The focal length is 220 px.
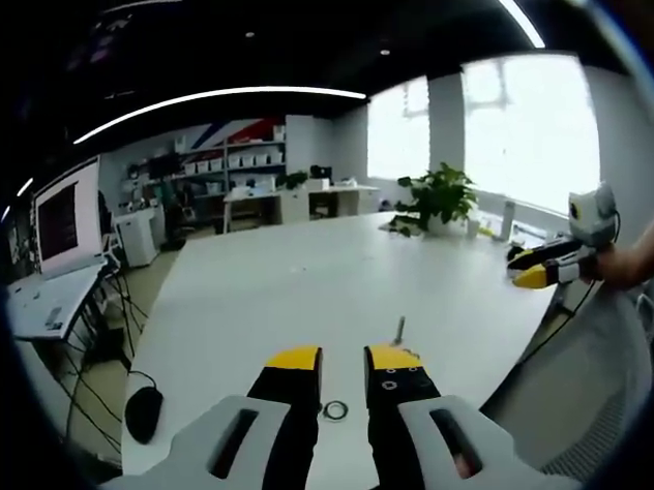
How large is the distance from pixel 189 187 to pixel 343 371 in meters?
4.79

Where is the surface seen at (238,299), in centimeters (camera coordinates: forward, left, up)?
(52.2, 23.0, -13.9)

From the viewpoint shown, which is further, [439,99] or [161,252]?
[161,252]

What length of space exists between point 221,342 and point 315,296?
25.6cm

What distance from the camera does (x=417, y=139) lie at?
2.91 meters

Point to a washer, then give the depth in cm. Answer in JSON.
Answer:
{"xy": [333, 410], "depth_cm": 24.3}

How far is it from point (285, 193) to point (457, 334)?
9.317 ft

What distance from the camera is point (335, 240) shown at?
3.105 feet

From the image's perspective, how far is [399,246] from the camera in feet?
2.82

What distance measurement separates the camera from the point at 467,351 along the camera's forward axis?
312mm

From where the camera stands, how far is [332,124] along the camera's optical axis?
203.80 inches

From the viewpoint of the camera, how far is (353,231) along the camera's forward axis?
1078mm

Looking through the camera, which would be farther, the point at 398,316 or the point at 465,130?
the point at 465,130

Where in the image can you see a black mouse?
(143,414)

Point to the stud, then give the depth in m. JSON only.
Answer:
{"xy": [399, 329], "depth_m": 0.355}

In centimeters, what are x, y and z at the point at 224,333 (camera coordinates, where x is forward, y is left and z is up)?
(39.5, 21.8, -18.2)

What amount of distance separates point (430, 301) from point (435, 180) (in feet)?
2.29

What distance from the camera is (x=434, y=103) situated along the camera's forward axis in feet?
7.43

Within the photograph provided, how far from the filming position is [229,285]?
0.58 meters
